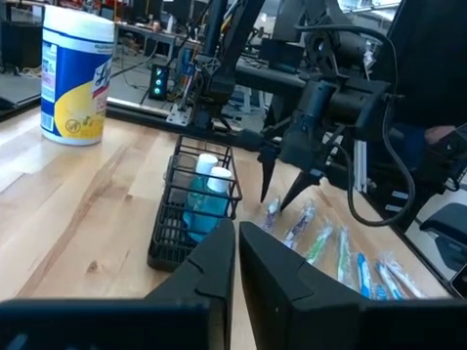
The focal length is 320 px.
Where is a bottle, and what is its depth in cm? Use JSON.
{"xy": [212, 204], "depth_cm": 38.7}
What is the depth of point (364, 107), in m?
0.420
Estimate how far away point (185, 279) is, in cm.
6.5
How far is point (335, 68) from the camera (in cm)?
44.7
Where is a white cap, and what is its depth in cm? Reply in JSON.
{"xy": [217, 184], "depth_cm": 38.5}
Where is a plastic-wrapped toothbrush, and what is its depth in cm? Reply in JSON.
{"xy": [315, 253], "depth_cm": 49.8}
